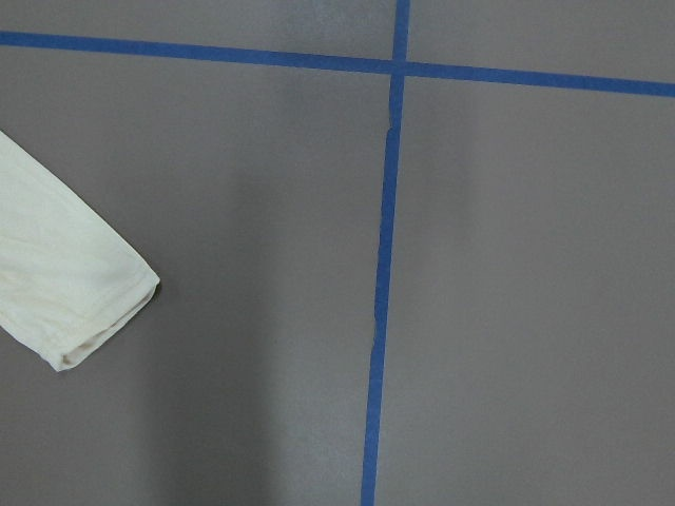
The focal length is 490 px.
the surface at column 526, row 147 range from camera (centimeters):
36
measured distance the surface at column 88, row 428 to the surface at column 275, row 396 (centimeters):
14
the surface at column 272, row 406 depth from viewpoint (centimeters):
35
the surface at column 629, row 237 camera range (centimeters):
36
estimated depth of the surface at column 88, row 428 (centimeters):
35
the surface at column 419, row 391 depth value (centimeters):
36
